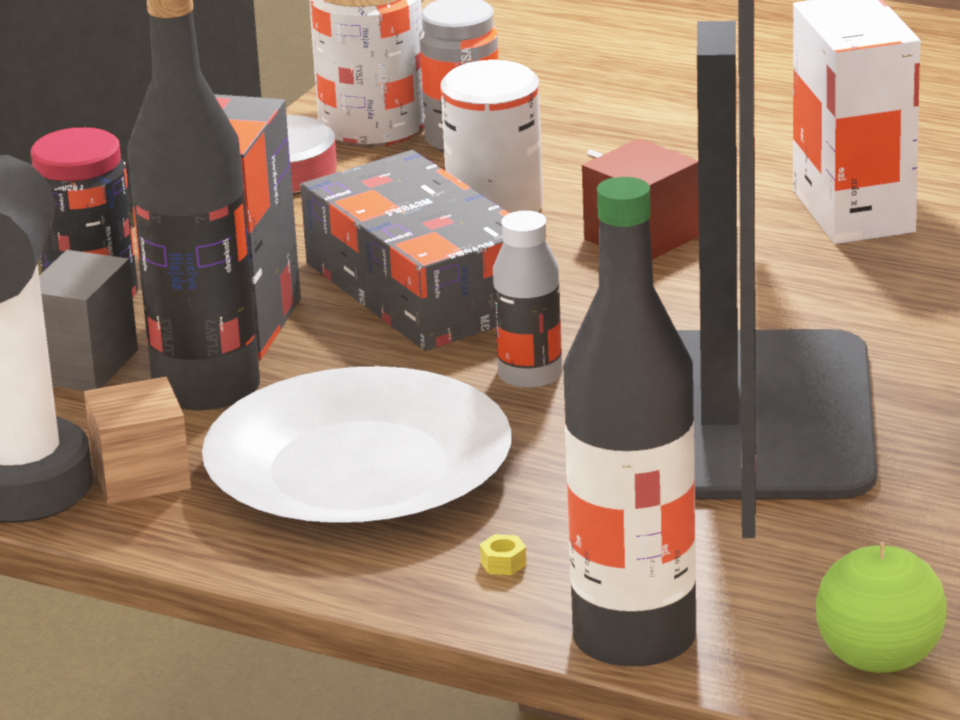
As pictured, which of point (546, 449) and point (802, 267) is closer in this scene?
point (546, 449)

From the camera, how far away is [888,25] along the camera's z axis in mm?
2409

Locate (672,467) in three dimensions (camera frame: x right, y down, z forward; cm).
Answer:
(11.2, 6.3, 190.9)

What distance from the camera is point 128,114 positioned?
14.570 ft

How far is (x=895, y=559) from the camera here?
1.93 m

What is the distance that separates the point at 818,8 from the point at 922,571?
647mm

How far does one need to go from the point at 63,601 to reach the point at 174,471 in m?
1.53

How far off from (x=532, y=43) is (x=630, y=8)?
111 mm

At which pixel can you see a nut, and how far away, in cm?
[503,554], 205.8 cm

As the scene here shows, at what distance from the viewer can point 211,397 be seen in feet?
7.42

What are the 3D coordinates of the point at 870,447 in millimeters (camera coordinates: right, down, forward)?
(258, 58, 2162)

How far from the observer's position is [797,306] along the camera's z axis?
7.751 feet

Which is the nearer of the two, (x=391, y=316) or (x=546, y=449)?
(x=546, y=449)

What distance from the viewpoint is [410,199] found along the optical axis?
239.1cm

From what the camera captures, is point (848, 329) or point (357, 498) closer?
point (357, 498)

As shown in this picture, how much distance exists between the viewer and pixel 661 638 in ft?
6.43

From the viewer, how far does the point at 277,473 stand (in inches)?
85.72

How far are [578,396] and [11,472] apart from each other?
0.44m
